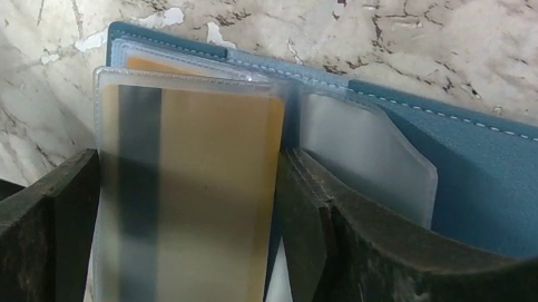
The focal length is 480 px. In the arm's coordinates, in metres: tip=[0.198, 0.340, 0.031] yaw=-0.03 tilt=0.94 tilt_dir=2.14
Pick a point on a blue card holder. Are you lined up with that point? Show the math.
Blue card holder: at (519, 169)
Where the gripper would land if it went straight down: (190, 157)
Error right in the image: about 0.085 m
Error up in the image: about 0.007 m, ignoring height (the point only appears below the landing spot because of the viewpoint)
Image right, in the arm's axes = (cos(yaw), sin(yaw)) = (cos(-0.03), sin(-0.03)) = (1.000, -0.030)
Image up, in the arm's axes = (-sin(yaw), cos(yaw)) = (0.030, 1.000)
Move = error right * image right + error up * image up = 0.085 * (1.000, -0.030) + 0.007 * (0.030, 1.000) = (0.085, 0.004) m
Goal = tip + move = (0.198, 0.340) + (0.085, 0.004) = (0.283, 0.344) m
Length of the move = sqrt(0.085^2 + 0.004^2) = 0.085 m
Lined up (within 0.02 m)? 0.085 >= 0.02, so no
